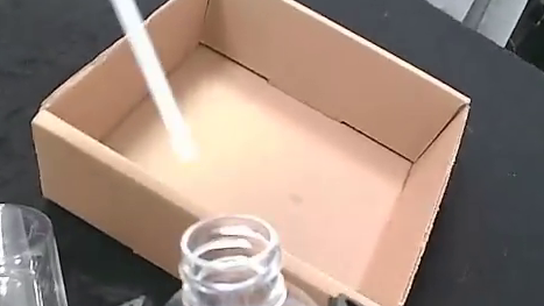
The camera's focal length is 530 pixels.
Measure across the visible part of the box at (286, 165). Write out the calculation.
Real size ≈ 16.1 cm
Edge pixels: (93, 60), (425, 242)
Size in pixels = √((425 − 93)² + (242 − 60)²) = 379 px
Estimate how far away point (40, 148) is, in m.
0.217
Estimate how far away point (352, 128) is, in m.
0.318
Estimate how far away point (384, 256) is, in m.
0.254
